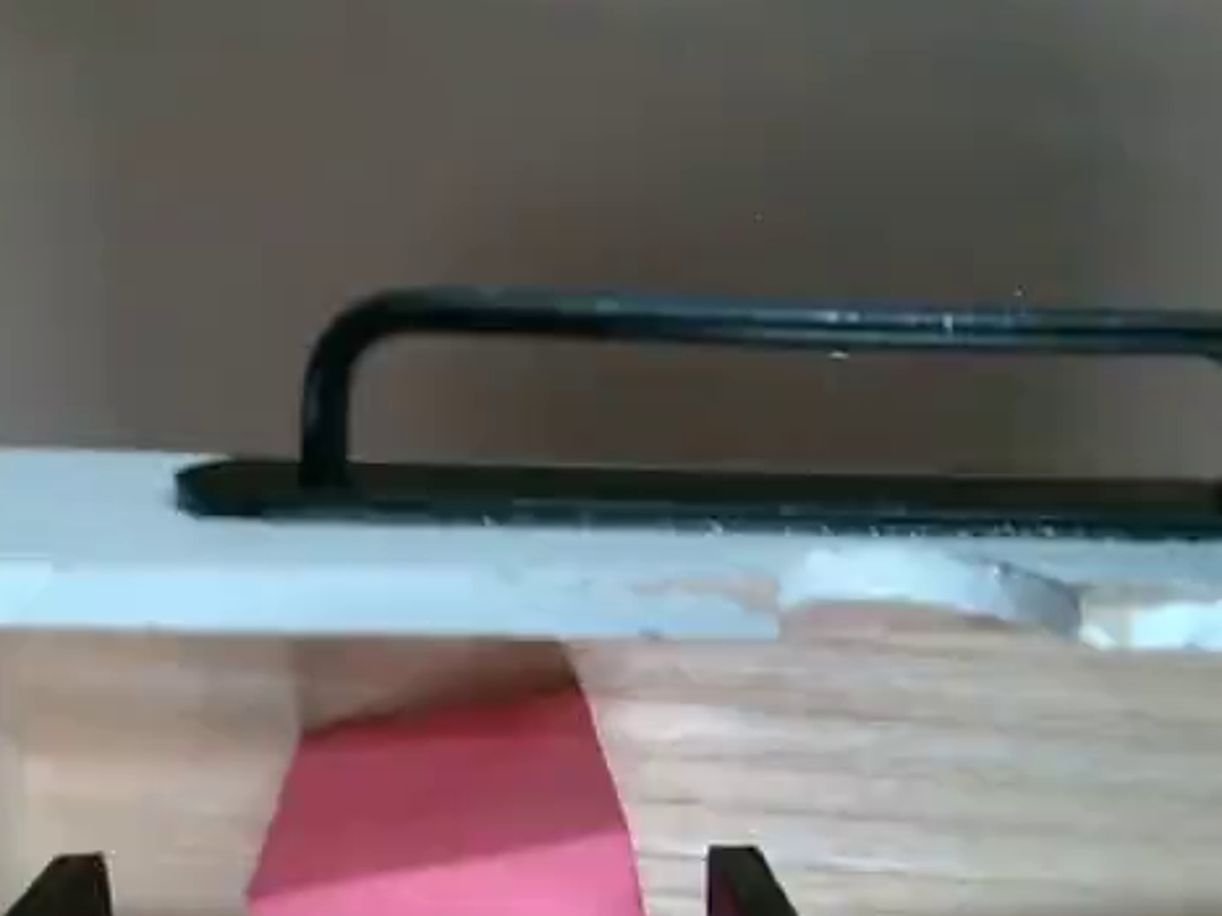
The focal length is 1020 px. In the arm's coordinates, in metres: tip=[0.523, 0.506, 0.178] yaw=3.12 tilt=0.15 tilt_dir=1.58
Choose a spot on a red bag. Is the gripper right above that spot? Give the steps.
Red bag: at (443, 914)
Going straight down, the gripper lands at: (418, 854)
Offset right in the picture ≈ 0.004 m
Offset up in the picture ≈ -0.001 m
Picture right, in the arm's axes = (cos(yaw), sin(yaw)) = (cos(3.12), sin(3.12)) = (-1.000, 0.022)
Picture up, in the arm's axes = (-sin(yaw), cos(yaw)) = (-0.022, -1.000)
Move = offset right × picture right + offset up × picture up = 0.004 × (-1.000, 0.022) + (-0.001) × (-0.022, -1.000) = (-0.004, 0.001) m
New position = tip + move = (0.523, 0.506) + (-0.004, 0.001) = (0.519, 0.507) m
Length of the move = √((-0.004)² + 0.001²) = 0.004 m
Lined up (within 0.02 m)? 0.004 < 0.02, so yes
